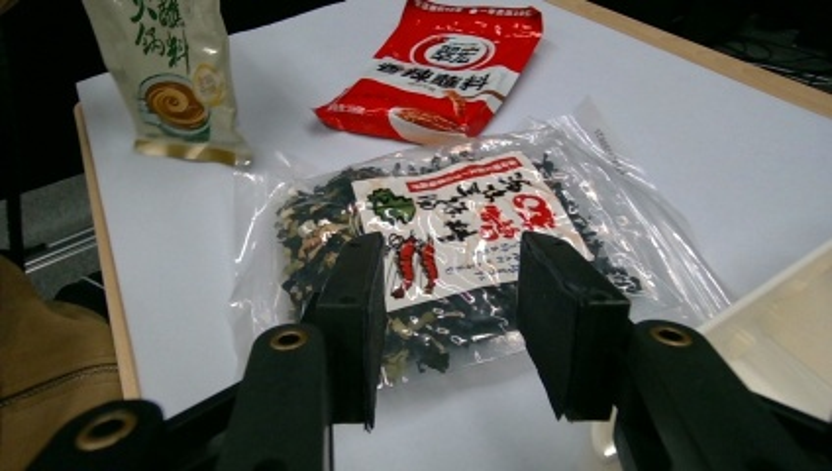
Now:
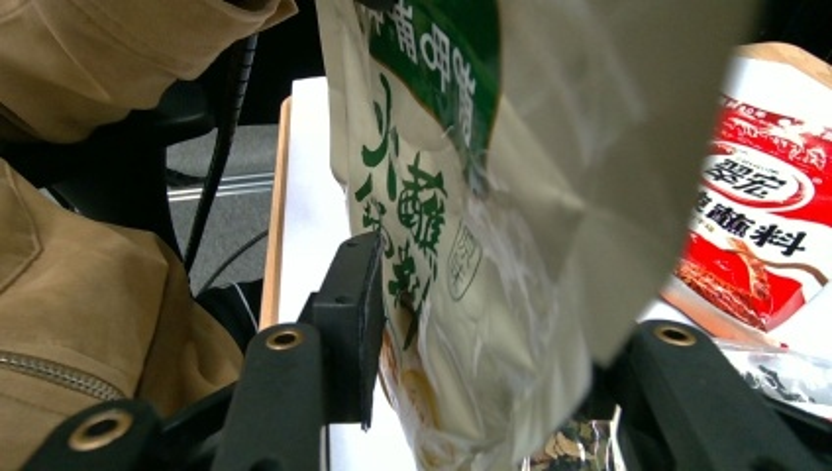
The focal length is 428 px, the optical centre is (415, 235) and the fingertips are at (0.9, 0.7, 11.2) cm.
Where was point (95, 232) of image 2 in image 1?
out of view
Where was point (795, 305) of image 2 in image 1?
[485, 115]
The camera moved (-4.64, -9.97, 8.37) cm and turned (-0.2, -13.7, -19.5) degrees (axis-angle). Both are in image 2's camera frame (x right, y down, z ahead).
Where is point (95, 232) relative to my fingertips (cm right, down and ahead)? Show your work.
Same point in image 1: out of view, so can't triangulate
Depth by eye: about 23.4 cm
Right of the camera: about -17.7 cm
Down from the camera: about -0.2 cm
From the fingertips = (right, down, depth) - fingertips = (-17.7, -0.2, 23.4) - (0.9, 0.7, 11.2) = (-18.6, -0.9, 12.2) cm
Would the fingertips close on that exact spot? no
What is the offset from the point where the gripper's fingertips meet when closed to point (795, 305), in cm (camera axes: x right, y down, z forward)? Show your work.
Same point in image 1: (485, 115)
Lens distortion: small
With the camera's turn undone = (485, 115) rotated by (0.2, 13.7, 19.5) degrees = (636, 154)
Parallax in x = 636 - 795 = -159 px
Pixels from centre = 636 - 415 = 221 px
Depth = (focal length * move right - pixels from centre * move ahead) / parallax = (428 * (-4.64) - 221 * 8.37) / (-159) = (-1985.92 - 1849.77) / (-159) = -3835.69 / (-159) = 24.1 cm
Right of the camera: about 21.6 cm
Down from the camera: about 4.0 cm
From the fingertips = (right, down, depth) - fingertips = (21.6, 4.0, 24.1) - (0.9, 0.7, 11.2) = (20.7, 3.3, 12.9) cm
Would the fingertips close on that exact spot? no
